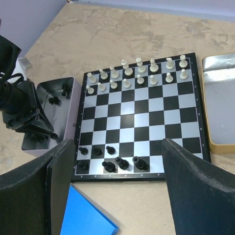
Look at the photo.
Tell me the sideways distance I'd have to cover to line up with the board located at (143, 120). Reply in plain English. The lateral shift required before the jaws line up with the board located at (143, 120) is 0.051 meters to the right.
